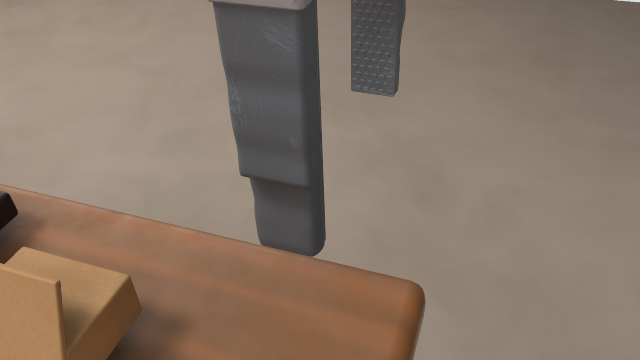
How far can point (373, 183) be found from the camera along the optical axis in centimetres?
199.1

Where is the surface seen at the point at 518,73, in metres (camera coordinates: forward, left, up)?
(2.586, -0.924, 0.496)

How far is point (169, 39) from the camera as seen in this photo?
9.864ft

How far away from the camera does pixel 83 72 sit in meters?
2.737

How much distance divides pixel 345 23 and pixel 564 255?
188.4cm

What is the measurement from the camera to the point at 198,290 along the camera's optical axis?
57.1 cm

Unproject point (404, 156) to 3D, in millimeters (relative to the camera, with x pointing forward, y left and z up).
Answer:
(2111, -321, 89)

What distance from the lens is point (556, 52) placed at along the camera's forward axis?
2739mm

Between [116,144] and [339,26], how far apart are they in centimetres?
142.9

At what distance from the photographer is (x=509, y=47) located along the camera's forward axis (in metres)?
2.799

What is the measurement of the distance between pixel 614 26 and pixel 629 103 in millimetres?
816

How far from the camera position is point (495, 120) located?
2.284 meters

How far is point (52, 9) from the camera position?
3.404 m

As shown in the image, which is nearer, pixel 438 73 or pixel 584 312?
pixel 584 312

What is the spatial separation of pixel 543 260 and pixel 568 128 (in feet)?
2.537

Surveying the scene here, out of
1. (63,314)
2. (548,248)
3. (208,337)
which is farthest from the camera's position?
(548,248)

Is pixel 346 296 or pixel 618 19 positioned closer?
pixel 346 296

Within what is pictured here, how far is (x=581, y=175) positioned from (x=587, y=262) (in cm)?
43.7

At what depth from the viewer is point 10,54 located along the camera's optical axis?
2925mm

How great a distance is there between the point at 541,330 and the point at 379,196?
685mm

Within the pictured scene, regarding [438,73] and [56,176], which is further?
[438,73]

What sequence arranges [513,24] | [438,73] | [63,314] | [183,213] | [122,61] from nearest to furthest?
[63,314] < [183,213] < [438,73] < [122,61] < [513,24]

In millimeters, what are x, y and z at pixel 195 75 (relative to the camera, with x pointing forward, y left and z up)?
(2675, 599, 503)
